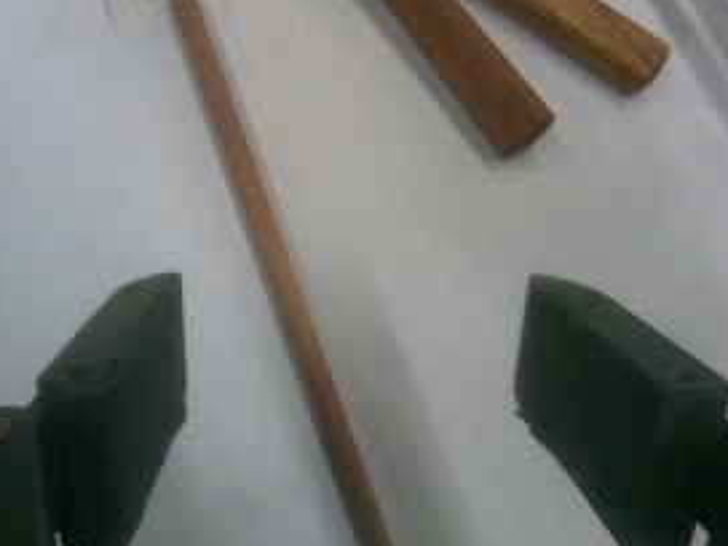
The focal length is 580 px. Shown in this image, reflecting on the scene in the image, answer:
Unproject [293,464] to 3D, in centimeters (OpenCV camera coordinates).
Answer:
(-1.8, 4.7, 14.0)

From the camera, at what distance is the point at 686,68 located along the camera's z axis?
0.182 m

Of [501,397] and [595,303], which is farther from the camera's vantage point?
[501,397]

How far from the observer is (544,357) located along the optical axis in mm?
95

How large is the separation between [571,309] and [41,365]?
4.86 inches

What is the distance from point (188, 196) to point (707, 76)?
0.155 m

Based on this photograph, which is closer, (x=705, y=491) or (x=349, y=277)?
(x=705, y=491)

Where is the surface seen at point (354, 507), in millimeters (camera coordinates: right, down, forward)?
(-3, 56, 139)

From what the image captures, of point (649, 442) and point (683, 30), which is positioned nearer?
point (649, 442)

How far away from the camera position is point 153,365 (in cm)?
8.2

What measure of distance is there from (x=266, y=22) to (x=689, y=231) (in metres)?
0.133

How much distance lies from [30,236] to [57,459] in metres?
0.103

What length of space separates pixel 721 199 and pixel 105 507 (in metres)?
0.173

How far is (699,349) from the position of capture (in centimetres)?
15.9

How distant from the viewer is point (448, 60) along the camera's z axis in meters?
0.163

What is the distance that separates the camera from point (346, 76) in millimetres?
170

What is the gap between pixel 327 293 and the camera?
0.499 feet

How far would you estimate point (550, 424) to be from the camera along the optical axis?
94mm

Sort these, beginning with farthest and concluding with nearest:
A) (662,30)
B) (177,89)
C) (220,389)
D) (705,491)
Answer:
(662,30), (177,89), (220,389), (705,491)

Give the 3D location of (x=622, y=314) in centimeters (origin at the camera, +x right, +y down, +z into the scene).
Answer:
(3.7, 0.6, 8.8)

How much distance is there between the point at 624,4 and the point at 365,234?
0.110 metres

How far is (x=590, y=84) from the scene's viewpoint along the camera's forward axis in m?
0.177

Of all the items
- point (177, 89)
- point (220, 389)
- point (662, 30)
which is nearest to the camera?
point (220, 389)
